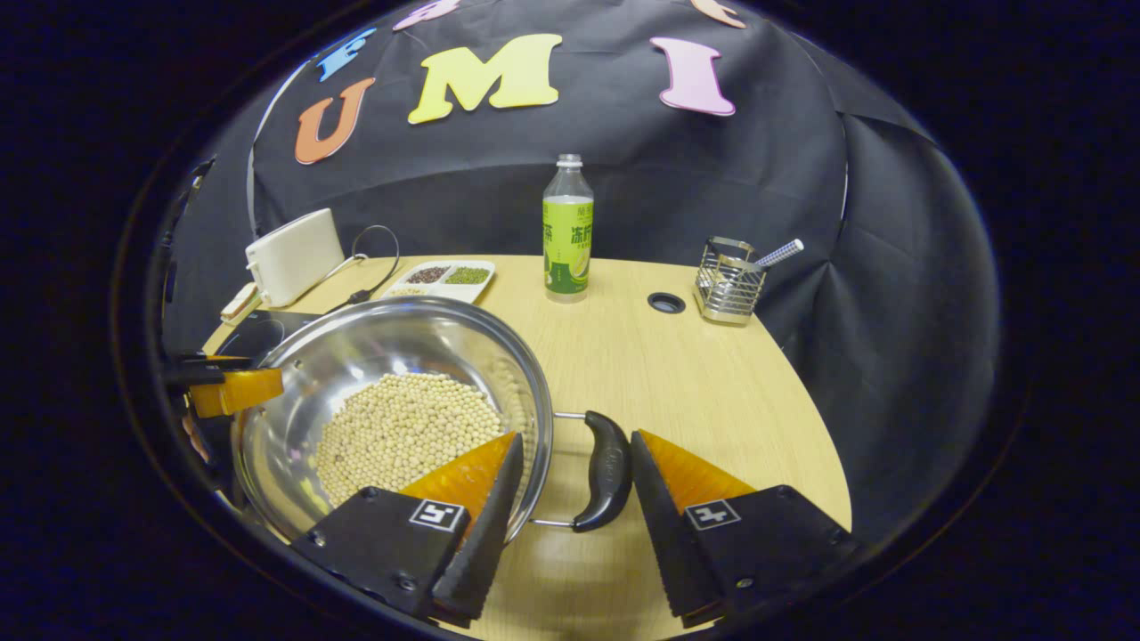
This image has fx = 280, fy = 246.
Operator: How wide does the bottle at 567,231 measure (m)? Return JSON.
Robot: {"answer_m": 0.061}
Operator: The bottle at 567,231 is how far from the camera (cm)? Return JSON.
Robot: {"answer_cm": 32.6}
